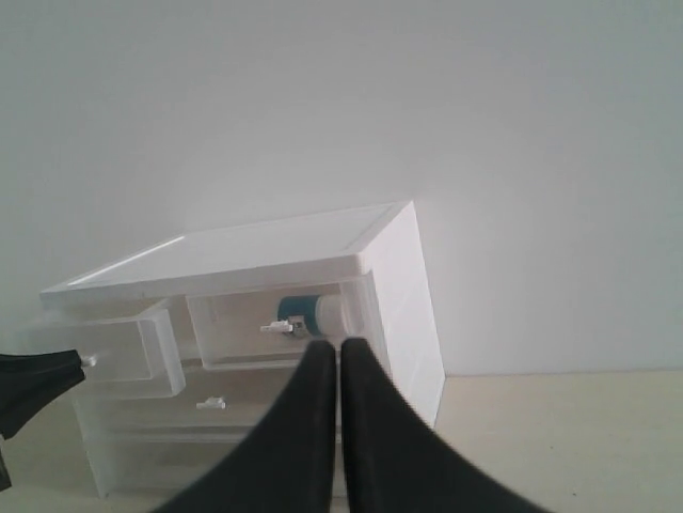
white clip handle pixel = (x=279, y=327)
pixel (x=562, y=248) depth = 61 cm
